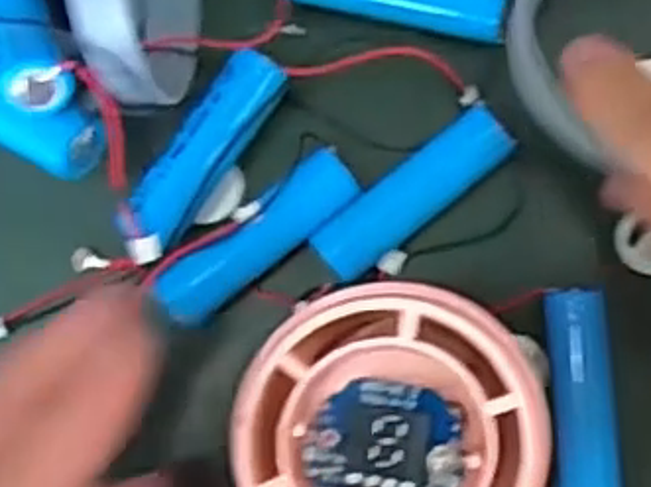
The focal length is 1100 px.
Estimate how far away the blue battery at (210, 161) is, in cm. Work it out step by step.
Opposite edges: (273, 60), (137, 250)
Physical span: about 5.2 cm
Span in the image = sqrt((273 - 137)^2 + (250 - 60)^2) = 234 px
Distance from the camera = focal length * physical span / span in the image = 1100 * 5.2 / 234 = 24.4 cm
